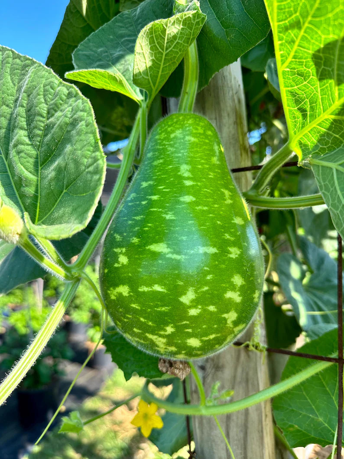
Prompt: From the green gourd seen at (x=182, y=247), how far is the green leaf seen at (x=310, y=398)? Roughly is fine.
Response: 22 cm.

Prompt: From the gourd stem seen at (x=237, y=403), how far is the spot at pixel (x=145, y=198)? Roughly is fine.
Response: 19 cm.

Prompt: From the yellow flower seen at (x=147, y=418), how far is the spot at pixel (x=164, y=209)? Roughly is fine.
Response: 29 cm.

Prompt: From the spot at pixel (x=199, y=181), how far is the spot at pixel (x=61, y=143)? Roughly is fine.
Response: 11 cm.

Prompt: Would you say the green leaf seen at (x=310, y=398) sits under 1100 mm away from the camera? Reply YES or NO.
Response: YES.

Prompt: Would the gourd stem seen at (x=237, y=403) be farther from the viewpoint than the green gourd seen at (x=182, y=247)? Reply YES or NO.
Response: YES.

